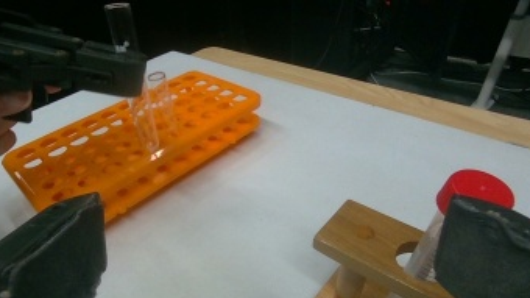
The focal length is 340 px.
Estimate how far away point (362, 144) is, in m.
0.360
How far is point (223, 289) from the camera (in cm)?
24.5
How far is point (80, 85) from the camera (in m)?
0.202
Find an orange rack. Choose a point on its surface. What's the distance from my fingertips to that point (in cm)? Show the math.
Where the fingertips would meet: pixel (261, 212), depth ≈ 11.2 cm
Orange rack: pixel (89, 158), depth ≈ 30.5 cm
Forward = object depth − fingertip depth = 30.5 − 11.2 = 19.3 cm
Right of the fingertips ≈ -13.9 cm
Down from the fingertips ≈ -3.5 cm
Straight-line distance = √(forward² + right² + down²) = √(19.3² + (-13.9)² + (-3.5)²) = 24.0 cm
